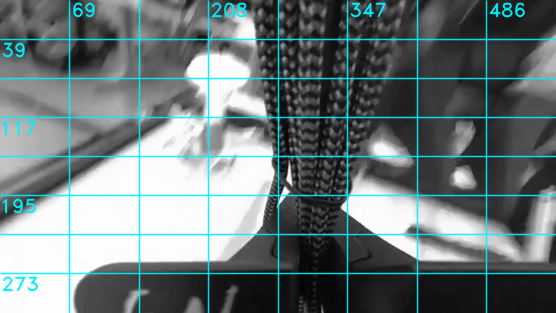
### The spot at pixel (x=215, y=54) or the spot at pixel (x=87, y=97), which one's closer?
spot at pixel (x=215, y=54)

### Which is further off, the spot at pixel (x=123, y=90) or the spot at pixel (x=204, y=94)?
spot at pixel (x=123, y=90)

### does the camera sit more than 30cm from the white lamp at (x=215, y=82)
Yep

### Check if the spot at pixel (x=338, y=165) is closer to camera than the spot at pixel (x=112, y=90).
Yep

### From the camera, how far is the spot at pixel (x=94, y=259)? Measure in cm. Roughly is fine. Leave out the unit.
32

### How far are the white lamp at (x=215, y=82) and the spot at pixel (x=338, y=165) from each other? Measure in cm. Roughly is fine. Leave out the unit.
39

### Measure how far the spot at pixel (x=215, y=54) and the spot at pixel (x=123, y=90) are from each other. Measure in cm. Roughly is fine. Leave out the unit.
233

